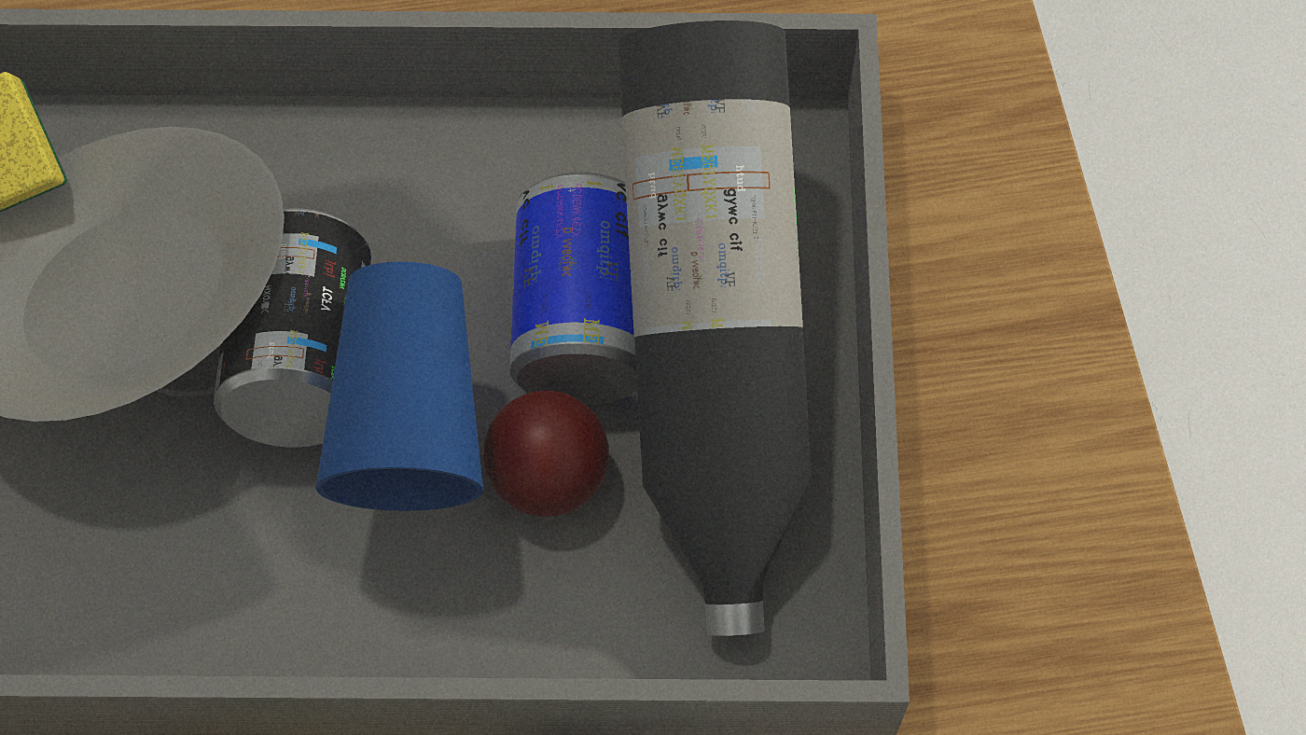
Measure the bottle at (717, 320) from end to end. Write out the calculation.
Real size ≈ 31.2 cm
Endpoints: (700, 22), (736, 634)
Size in pixels = √((736 − 700)² + (634 − 22)²) = 613 px
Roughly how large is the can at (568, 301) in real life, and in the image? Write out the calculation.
Real size ≈ 12.1 cm
Endpoints: (562, 173), (574, 397)
Size in pixels = √((574 − 562)² + (397 − 173)²) = 224 px
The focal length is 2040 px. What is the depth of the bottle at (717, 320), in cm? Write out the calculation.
Depth = focal length × real size / size in pixels = 2040 × 31.2 / 613 = 103.8 cm
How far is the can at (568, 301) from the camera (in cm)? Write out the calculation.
Depth = focal length × real size / size in pixels = 2040 × 12.1 / 224 = 110.2 cm
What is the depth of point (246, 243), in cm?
108.8
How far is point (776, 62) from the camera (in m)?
1.048
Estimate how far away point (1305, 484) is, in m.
1.886
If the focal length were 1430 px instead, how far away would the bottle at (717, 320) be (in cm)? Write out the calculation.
Depth = focal length × real size / size in pixels = 1430 × 31.2 / 613 = 72.8 cm
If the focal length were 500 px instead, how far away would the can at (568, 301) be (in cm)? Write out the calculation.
Depth = focal length × real size / size in pixels = 500 × 12.1 / 224 = 27.0 cm
